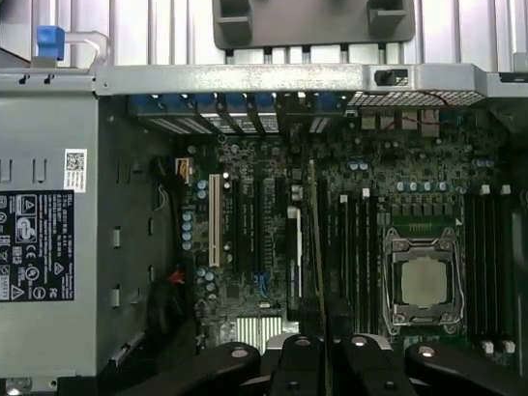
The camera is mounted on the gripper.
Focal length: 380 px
A gripper closing on the CPU socket seen at (424, 281) needs an opening of about 7.2 centimetres.
